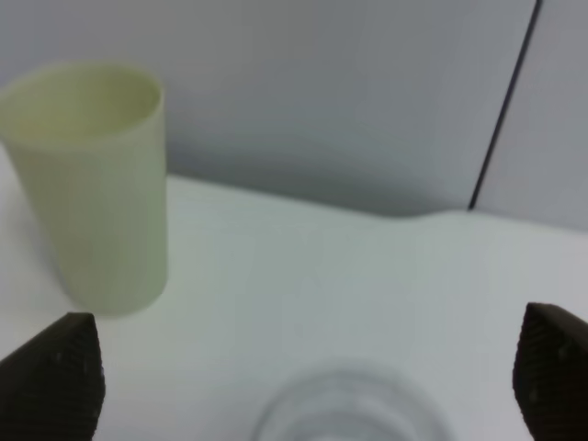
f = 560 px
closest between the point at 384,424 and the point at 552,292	The point at 384,424
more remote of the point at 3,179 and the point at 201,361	The point at 3,179
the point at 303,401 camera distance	9.9 inches
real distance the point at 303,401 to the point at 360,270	3.6 inches
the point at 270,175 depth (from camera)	15.9 inches
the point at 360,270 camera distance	12.5 inches
